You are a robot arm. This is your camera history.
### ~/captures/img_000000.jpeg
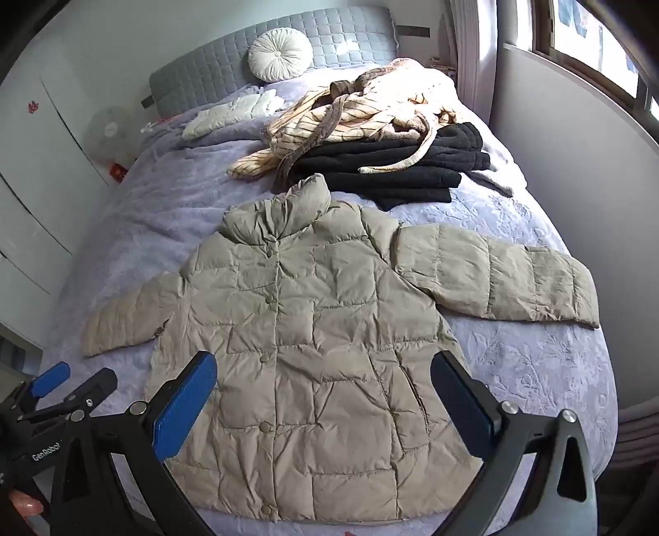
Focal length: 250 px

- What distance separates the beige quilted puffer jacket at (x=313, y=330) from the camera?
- 39.3 cm
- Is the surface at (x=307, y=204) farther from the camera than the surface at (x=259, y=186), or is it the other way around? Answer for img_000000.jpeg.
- The surface at (x=259, y=186)
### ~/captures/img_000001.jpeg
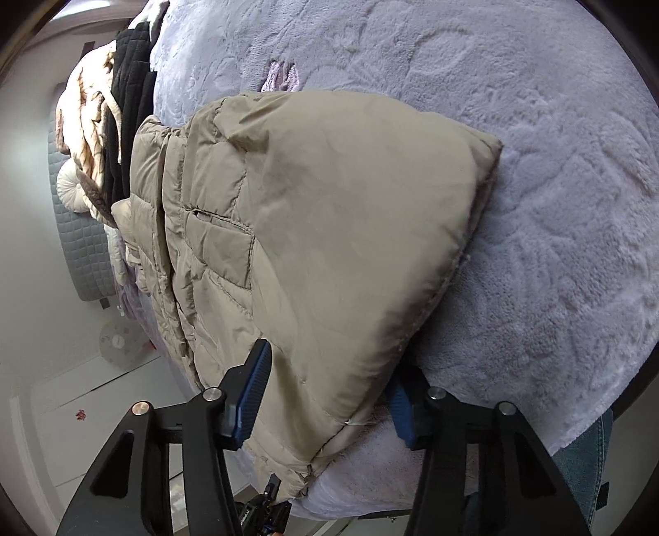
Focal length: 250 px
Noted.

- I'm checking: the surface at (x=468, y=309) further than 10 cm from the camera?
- No
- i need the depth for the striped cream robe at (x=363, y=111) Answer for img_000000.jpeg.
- 49.1 cm
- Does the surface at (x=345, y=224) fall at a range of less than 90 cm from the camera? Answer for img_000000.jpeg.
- Yes
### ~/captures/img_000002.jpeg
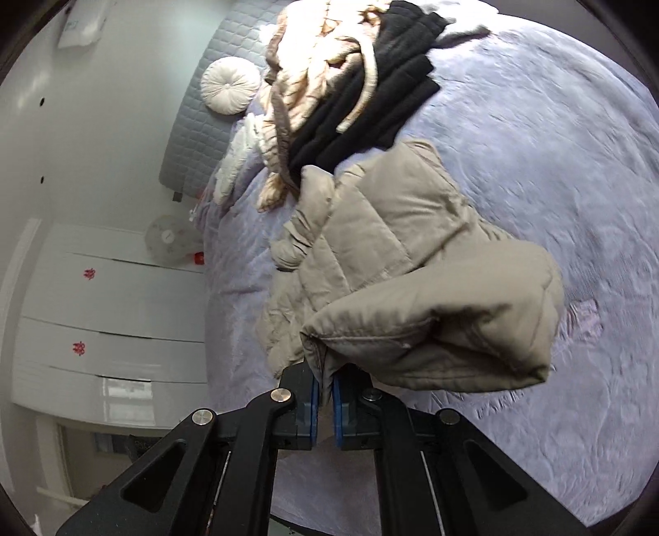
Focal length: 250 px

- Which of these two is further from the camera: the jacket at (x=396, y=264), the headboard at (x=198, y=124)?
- The headboard
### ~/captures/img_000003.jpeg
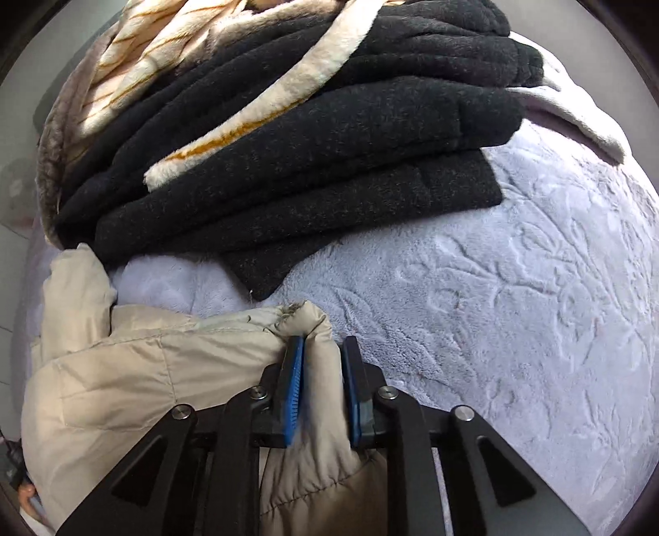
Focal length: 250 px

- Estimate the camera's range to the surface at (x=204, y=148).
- 9.5 cm
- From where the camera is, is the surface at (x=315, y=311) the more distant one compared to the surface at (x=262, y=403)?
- Yes
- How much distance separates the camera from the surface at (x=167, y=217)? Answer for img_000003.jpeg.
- 10.5 cm
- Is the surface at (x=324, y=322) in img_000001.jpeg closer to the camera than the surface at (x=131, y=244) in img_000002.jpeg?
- Yes
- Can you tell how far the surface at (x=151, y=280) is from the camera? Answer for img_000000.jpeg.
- 53.5 cm
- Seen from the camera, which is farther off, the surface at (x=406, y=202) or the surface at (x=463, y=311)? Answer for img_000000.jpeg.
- The surface at (x=406, y=202)
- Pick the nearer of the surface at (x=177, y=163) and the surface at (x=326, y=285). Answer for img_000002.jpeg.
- The surface at (x=326, y=285)
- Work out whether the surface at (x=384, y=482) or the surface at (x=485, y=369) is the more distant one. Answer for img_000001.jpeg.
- The surface at (x=384, y=482)
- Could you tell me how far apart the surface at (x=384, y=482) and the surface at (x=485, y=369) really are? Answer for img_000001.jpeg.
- 10.2 cm
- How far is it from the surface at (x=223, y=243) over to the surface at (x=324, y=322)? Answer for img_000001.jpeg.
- 9.7 cm
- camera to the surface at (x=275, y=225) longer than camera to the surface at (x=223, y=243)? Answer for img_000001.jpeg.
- No
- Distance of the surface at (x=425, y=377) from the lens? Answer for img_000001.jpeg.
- 8.1 cm
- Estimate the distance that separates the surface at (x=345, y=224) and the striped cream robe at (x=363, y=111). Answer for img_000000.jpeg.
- 29.3 cm
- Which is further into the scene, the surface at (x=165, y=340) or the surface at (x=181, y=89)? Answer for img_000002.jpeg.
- The surface at (x=165, y=340)
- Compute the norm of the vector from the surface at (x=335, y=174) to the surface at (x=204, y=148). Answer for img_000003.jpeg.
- 6.2 cm
